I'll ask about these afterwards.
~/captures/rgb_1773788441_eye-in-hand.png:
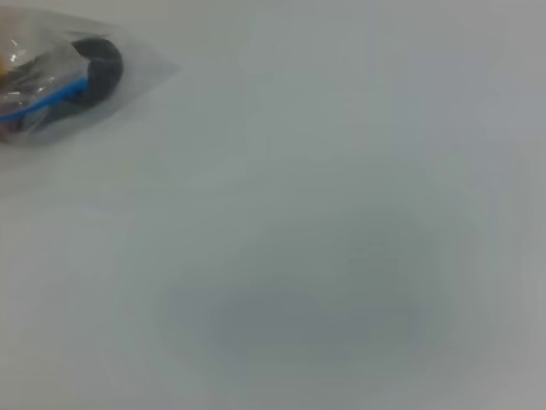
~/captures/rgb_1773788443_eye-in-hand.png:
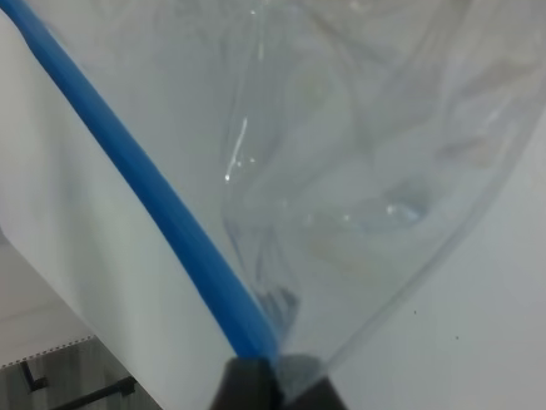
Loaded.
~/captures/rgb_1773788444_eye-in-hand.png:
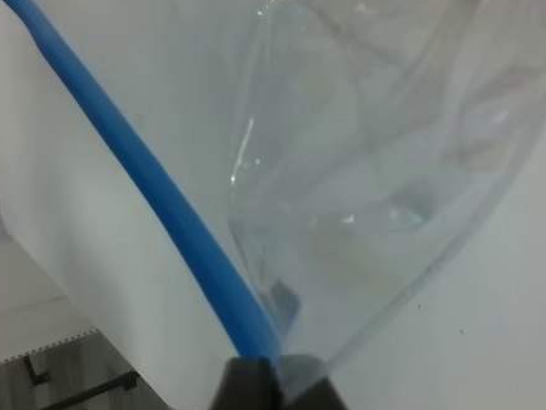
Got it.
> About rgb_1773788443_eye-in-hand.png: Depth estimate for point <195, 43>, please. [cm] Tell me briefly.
40.0cm or so.
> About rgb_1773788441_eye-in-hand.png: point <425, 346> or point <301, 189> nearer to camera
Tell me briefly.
point <425, 346>
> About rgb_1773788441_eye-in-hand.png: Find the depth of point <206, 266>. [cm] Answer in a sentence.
I'd say 45.4cm.
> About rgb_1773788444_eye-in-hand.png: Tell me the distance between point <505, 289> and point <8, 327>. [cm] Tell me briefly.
Straight line: 128.7cm.
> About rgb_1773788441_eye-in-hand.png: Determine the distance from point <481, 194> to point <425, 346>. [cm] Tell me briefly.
Straight line: 12.0cm.
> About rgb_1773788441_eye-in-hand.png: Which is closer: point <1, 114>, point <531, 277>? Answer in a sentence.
Pretty sure it's point <531, 277>.
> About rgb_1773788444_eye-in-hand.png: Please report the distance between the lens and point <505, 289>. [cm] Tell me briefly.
About 27.1cm from the camera.
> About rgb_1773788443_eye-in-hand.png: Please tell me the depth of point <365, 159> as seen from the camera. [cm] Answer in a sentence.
I'd say 31.2cm.
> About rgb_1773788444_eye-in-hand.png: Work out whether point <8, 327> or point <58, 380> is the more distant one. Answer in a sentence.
Point <58, 380> is further away.
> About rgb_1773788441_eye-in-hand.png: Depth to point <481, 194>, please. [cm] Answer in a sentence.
It's 48.2cm away.
